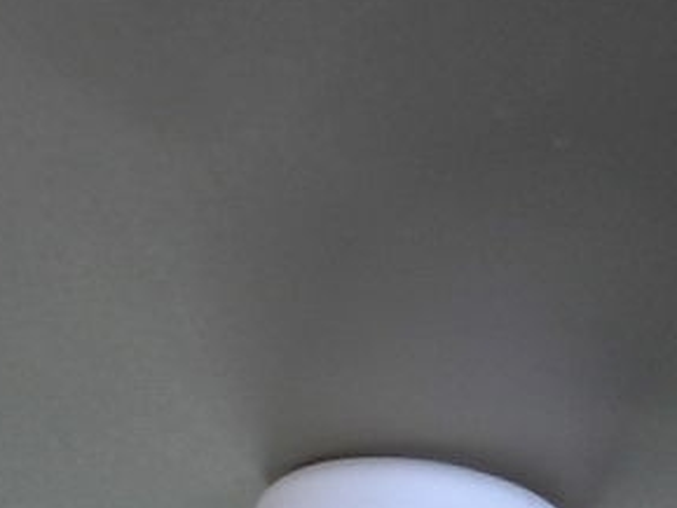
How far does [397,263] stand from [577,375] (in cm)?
3.4

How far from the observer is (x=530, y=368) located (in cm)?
14.6

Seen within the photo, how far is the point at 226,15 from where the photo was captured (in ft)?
0.322

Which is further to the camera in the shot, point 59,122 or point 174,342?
point 174,342

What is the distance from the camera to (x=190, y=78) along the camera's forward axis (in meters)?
0.106

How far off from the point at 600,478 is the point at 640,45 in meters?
0.095

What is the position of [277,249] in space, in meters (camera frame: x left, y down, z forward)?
(0.007, -0.001, 0.129)

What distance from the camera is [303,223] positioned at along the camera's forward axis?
0.124 meters

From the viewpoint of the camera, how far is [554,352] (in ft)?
0.462

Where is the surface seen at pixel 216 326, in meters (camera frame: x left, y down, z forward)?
(0.017, 0.010, 0.147)

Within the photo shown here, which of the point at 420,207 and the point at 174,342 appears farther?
the point at 174,342

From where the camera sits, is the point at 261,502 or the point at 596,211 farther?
the point at 261,502

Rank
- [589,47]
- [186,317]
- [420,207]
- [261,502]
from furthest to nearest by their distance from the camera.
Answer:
[261,502]
[186,317]
[420,207]
[589,47]

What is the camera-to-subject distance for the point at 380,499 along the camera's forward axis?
169 mm

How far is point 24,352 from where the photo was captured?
16.2 centimetres

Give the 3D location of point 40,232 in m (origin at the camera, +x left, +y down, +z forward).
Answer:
(0.037, -0.003, 0.133)

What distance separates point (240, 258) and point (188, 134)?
0.023 m

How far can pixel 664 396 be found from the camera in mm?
147

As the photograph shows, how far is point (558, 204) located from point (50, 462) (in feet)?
0.405

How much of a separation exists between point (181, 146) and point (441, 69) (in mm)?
30

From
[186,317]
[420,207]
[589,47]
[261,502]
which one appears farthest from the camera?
[261,502]

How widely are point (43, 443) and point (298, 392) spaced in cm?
5.8

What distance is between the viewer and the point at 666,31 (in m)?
0.094
